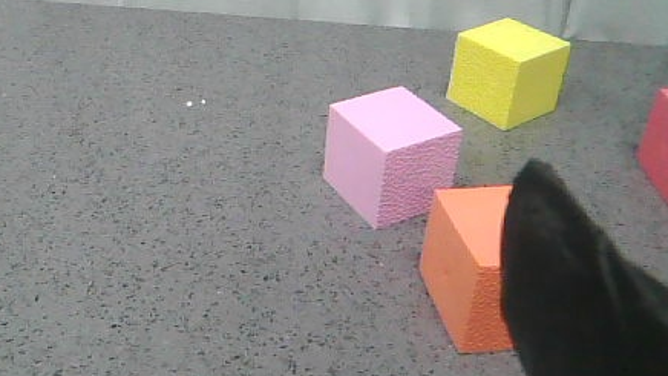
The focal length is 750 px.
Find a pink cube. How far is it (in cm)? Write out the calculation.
Location: (392, 146)
Endpoints: (342, 195), (431, 106)
Size in the image = sqrt((431 - 342)^2 + (195 - 106)^2) = 126 px
True size: about 8.2 cm
Depth = focal length * true size / size in the image = 750 * 8.2 / 126 = 48.8 cm
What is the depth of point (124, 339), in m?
0.391
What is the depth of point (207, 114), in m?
0.592
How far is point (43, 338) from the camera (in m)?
0.390
